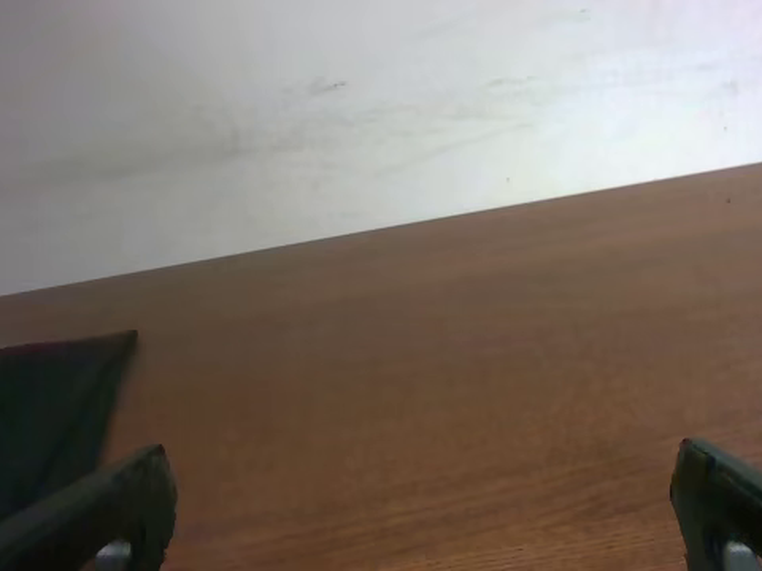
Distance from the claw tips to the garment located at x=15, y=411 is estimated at 0.429 metres.
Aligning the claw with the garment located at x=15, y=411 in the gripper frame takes 0.311 metres to the left and 0.182 metres down.
